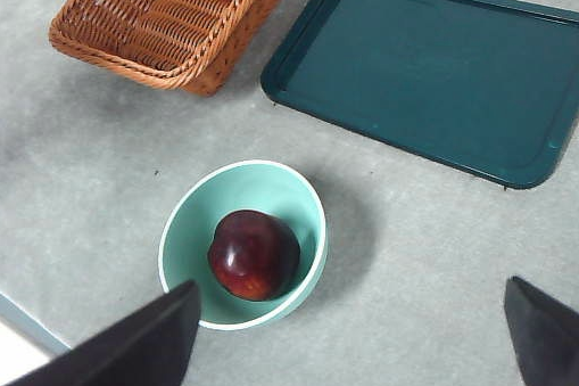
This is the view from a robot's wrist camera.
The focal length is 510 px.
the dark teal tray seen at x=471, y=81 from gripper fingertips ... 0.329 m
the mint-green ceramic bowl seen at x=261, y=185 lateral offset from jaws ... Left: 0.070 m
tool tip to the plum seen at x=254, y=255 ... 0.223 m
the mint-green ceramic bowl seen at x=261, y=185 along-axis distance ahead of gripper ... 0.255 m
